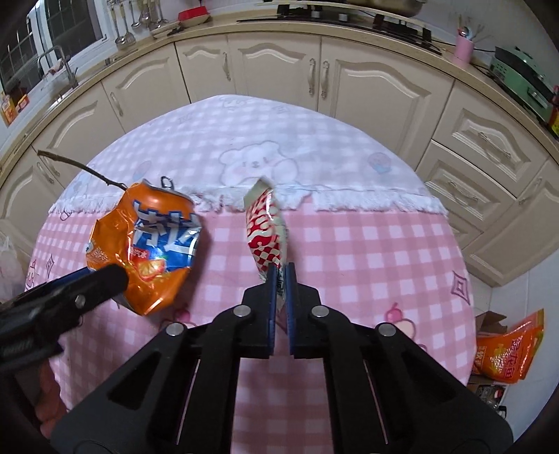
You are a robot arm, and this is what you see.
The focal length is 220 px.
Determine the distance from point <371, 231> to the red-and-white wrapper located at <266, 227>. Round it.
9 centimeters
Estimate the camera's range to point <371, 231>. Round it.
17 centimeters
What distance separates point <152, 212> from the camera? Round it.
13 centimeters
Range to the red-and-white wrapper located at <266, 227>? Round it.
13 centimeters
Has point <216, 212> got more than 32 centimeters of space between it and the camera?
no
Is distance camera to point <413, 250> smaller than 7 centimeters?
no
